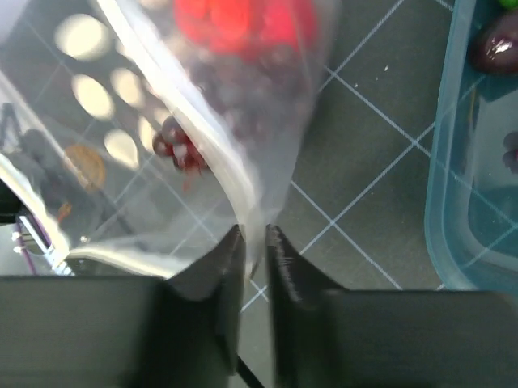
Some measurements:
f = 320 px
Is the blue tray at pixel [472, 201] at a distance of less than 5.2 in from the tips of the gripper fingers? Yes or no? No.
